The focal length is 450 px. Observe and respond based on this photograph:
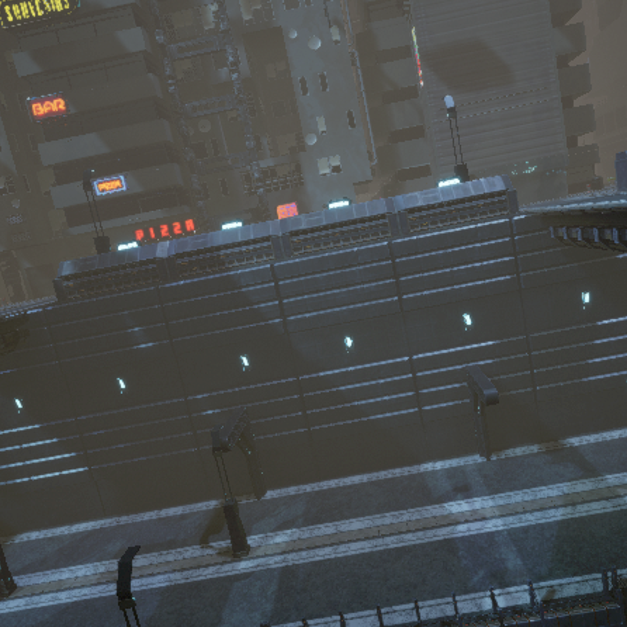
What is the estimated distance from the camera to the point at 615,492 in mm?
18362

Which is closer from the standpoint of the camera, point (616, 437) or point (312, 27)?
point (616, 437)

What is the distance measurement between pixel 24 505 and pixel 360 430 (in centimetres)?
1899

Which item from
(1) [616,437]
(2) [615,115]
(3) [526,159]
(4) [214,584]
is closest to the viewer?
(4) [214,584]

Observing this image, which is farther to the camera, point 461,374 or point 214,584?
point 461,374

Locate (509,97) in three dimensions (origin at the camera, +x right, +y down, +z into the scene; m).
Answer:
(13.93, -15.29, 29.81)

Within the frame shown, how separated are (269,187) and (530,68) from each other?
20.6m

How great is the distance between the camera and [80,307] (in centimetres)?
2410

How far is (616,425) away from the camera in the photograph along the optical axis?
22.7 meters

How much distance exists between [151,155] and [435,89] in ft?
67.3

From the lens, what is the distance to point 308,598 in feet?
57.0

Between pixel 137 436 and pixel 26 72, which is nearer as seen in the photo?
pixel 137 436

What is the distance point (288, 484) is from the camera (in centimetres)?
2517

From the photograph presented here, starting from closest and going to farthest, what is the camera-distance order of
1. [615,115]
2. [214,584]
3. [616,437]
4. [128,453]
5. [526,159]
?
[214,584] < [616,437] < [128,453] < [526,159] < [615,115]

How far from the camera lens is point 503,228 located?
21.1m

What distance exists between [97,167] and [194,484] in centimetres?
2251

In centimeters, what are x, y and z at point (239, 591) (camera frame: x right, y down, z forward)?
(-276, 1078, 1863)

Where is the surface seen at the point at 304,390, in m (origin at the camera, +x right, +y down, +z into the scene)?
(-0.35, 3.91, 23.79)

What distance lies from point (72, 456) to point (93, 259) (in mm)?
10601

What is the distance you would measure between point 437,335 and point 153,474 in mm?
17019

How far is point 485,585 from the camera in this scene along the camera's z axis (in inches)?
622

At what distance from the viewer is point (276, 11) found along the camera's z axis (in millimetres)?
31704

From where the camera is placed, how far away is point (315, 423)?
79.1ft
